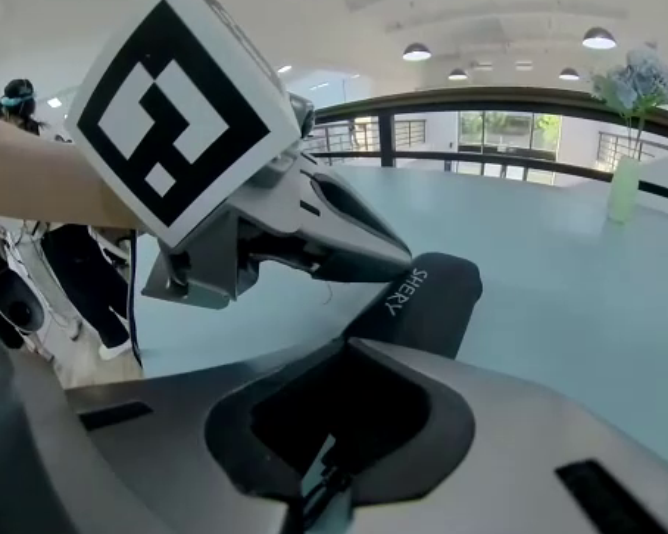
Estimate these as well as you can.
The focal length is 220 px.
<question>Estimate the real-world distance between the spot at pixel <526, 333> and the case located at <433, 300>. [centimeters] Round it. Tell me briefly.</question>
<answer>That's roughly 11 cm.</answer>
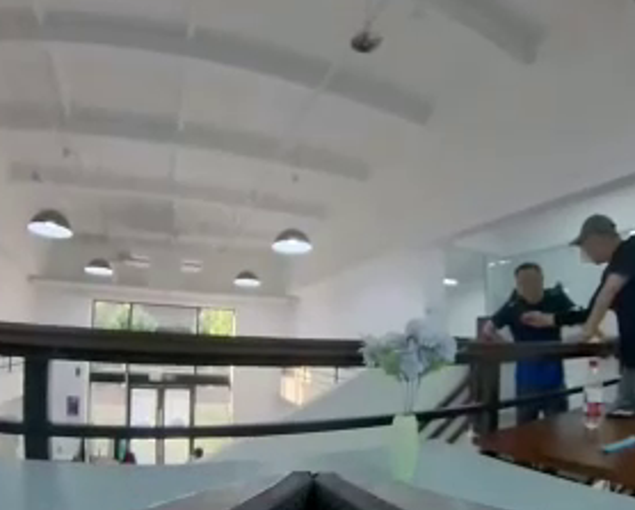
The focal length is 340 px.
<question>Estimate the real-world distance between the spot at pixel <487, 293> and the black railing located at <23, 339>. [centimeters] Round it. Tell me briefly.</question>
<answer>That's roughly 514 cm.</answer>
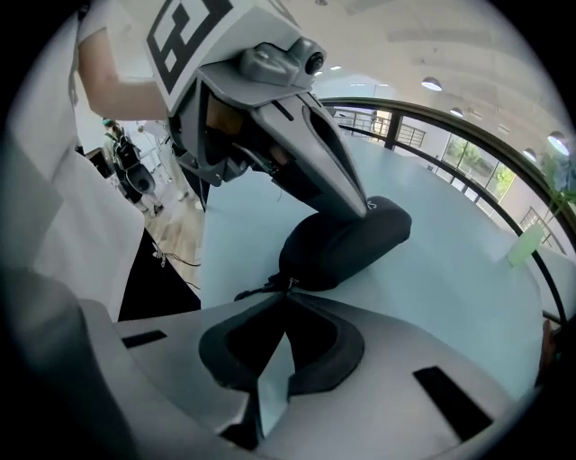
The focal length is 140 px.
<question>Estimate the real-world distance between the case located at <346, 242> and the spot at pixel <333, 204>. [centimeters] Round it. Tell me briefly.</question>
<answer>That's roughly 4 cm.</answer>
